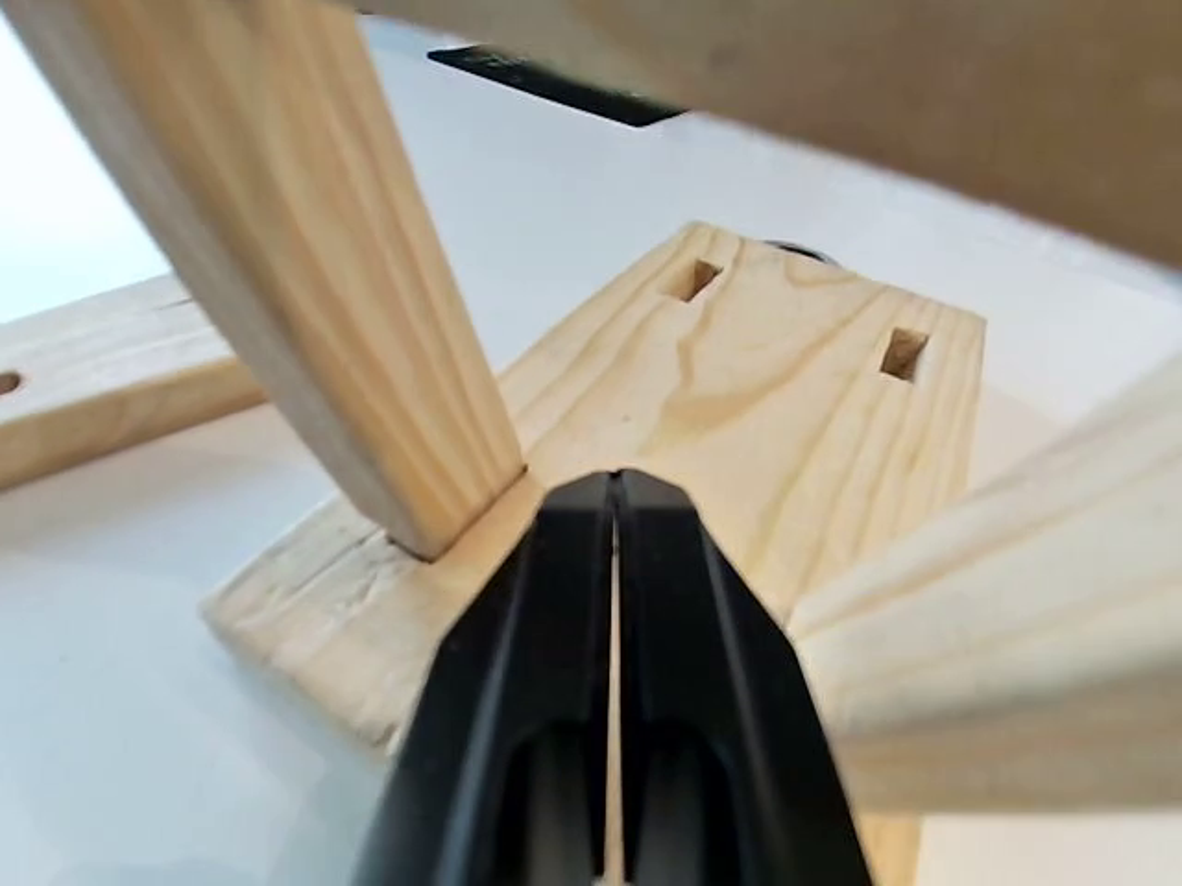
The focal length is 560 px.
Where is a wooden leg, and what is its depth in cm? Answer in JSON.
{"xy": [235, 115], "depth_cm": 6.5}
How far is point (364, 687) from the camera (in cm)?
10.5
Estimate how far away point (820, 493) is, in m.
0.151
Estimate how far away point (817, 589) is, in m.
0.128
